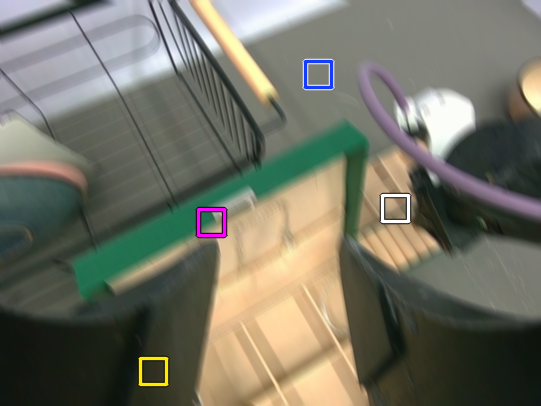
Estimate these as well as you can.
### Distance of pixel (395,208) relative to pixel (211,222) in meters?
Roughly 0.320m in a straight line.

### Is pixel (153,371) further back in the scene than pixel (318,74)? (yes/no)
No

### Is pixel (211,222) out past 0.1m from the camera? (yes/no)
Yes

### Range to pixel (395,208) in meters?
It's roughly 0.466m from the lens.

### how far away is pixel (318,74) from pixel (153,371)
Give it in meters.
Close to 0.568m.

